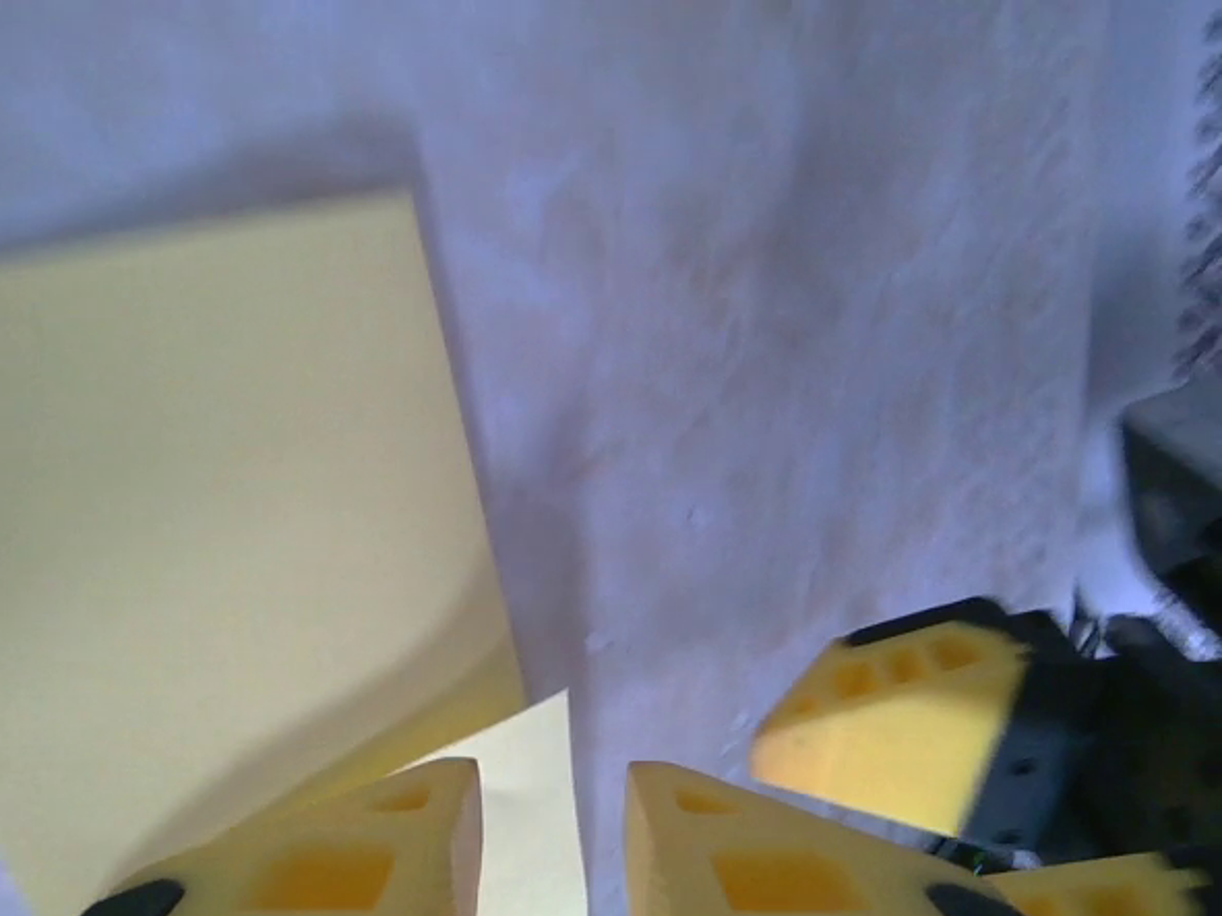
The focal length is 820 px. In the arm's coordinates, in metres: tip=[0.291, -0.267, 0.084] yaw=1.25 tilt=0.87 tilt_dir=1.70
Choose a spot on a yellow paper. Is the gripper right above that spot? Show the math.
Yellow paper: at (195, 557)
Going straight down, the gripper lands at: (258, 666)
Gap right in the image ≈ -0.010 m
Gap up in the image ≈ 0.021 m
Image right, in the arm's axes = (cos(yaw), sin(yaw)) = (cos(1.25), sin(1.25)) = (0.315, 0.949)
Image up, in the arm's axes = (-sin(yaw), cos(yaw)) = (-0.949, 0.315)
Move = gap right × image right + gap up × image up = -0.010 × (0.315, 0.949) + 0.021 × (-0.949, 0.315) = (-0.023, -0.003) m
New position = tip + move = (0.291, -0.267) + (-0.023, -0.003) = (0.268, -0.270) m
Distance to move = √((-0.023)² + (-0.003)²) = 0.023 m
Lined up (within 0.02 m)? 0.023 ≥ 0.02, so no
